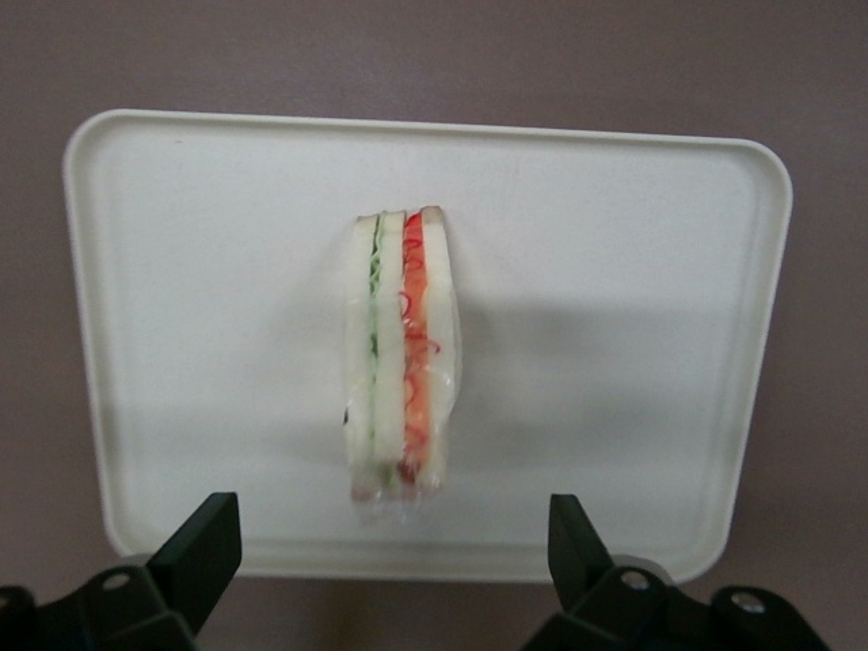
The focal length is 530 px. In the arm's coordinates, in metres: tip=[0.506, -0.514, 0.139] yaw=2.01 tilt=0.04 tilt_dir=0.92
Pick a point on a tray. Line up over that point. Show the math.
Tray: pixel (616, 257)
Where the gripper would land: (403, 441)
Error right in the picture ≈ 0.115 m
Error up in the picture ≈ 0.065 m
Picture right, in the arm's axes = (cos(yaw), sin(yaw)) = (cos(2.01), sin(2.01)) = (-0.425, 0.905)
Picture up, in the arm's axes = (-sin(yaw), cos(yaw)) = (-0.905, -0.425)
Move = error right × picture right + error up × picture up = 0.115 × (-0.425, 0.905) + 0.065 × (-0.905, -0.425) = (-0.108, 0.076) m
New position = tip + move = (0.506, -0.514) + (-0.108, 0.076) = (0.398, -0.438) m
Distance to move = √((-0.108)² + 0.076²) = 0.132 m
Lined up before moving (within 0.02 m)? 0.132 ≥ 0.02, so no
